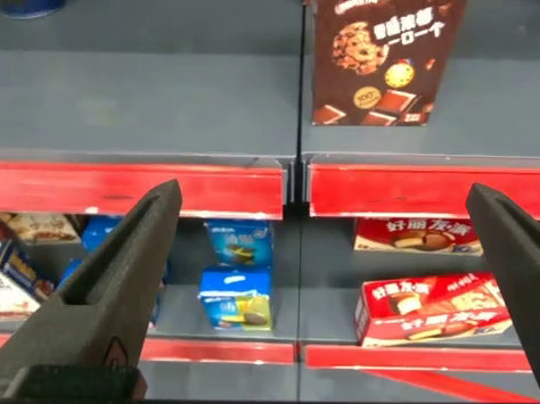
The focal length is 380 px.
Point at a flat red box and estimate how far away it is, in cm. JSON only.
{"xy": [438, 310], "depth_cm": 52.4}
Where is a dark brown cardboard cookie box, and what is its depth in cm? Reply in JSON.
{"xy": [379, 57], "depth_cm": 26.2}
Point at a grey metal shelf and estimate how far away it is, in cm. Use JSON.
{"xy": [120, 102], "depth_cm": 31.8}
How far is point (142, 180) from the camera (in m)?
0.28
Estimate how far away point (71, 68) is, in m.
0.35
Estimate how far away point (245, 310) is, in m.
0.54
